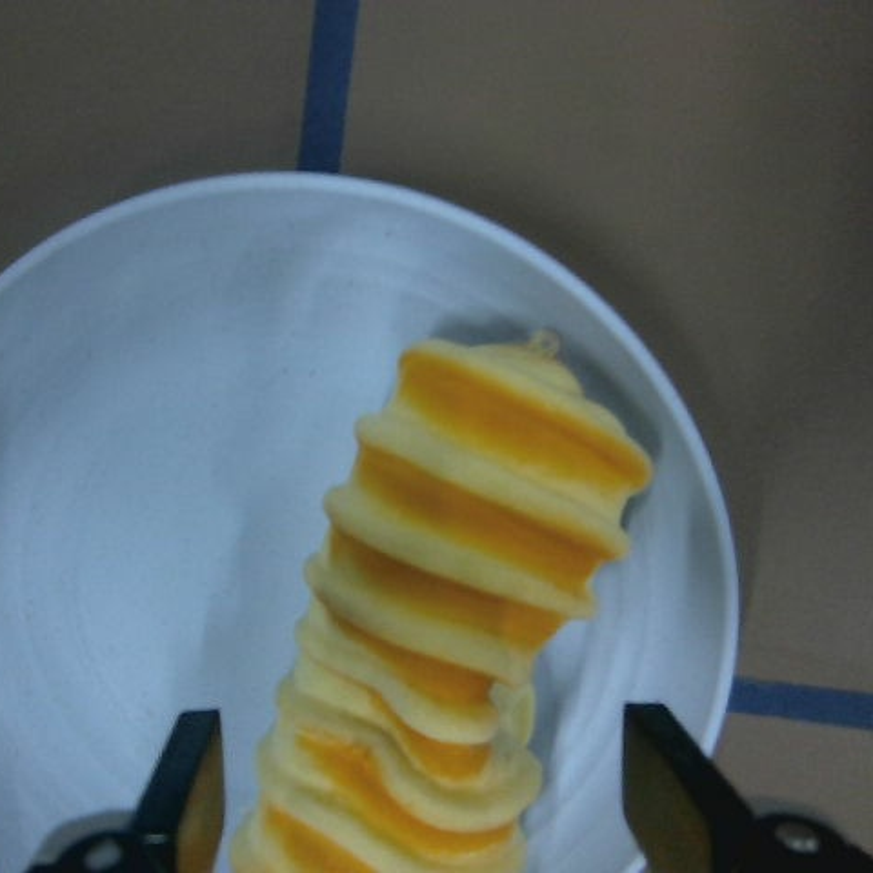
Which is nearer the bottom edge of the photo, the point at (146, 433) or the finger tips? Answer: The finger tips are nearer the bottom of the photo than the point at (146, 433).
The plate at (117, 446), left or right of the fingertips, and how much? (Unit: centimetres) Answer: Best guess: 7.9 cm to the left.
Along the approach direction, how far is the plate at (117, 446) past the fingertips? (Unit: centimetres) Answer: Roughly 8.2 cm ahead of the tips.
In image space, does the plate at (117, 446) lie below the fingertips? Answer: No.
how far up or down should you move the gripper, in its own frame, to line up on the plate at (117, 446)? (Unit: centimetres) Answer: Around 4.6 cm up, I think.
